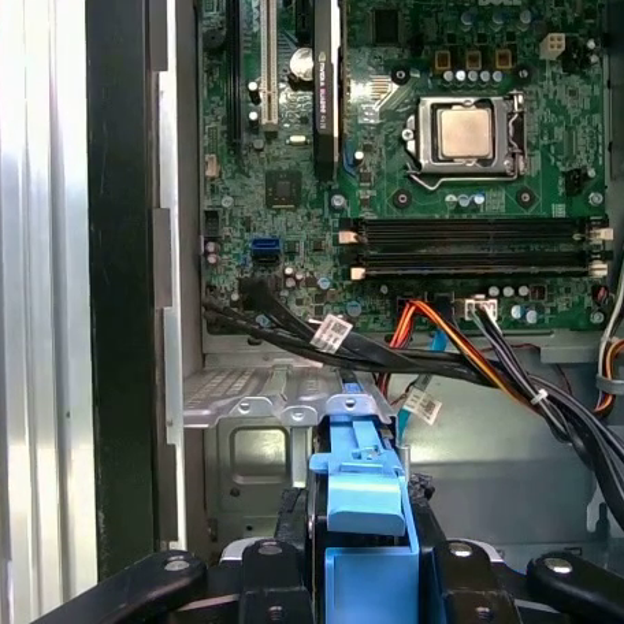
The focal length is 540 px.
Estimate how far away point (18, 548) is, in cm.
34.3
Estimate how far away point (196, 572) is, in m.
0.101
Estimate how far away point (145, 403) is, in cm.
16.8
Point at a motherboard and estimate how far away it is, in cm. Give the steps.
Pixel: (404, 117)
Edges: (204, 149), (605, 149)
Size in pixels = 605 - 204 = 401 px
Actual size ≈ 24.5 cm
Depth = focal length · actual size / size in pixels = 540 · 24.5 / 401 = 33.0 cm
